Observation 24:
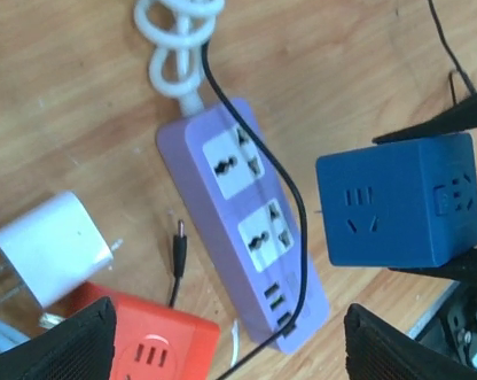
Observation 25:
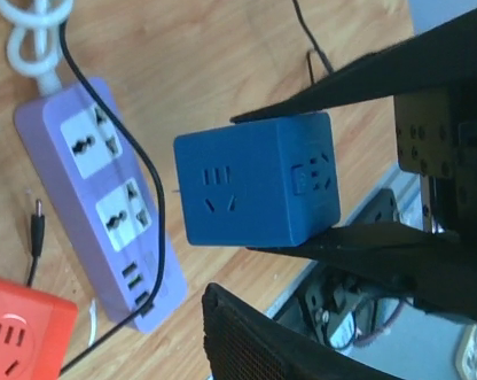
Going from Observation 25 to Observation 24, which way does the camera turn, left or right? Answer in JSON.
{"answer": "left"}
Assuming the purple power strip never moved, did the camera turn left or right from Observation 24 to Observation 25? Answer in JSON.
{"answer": "right"}
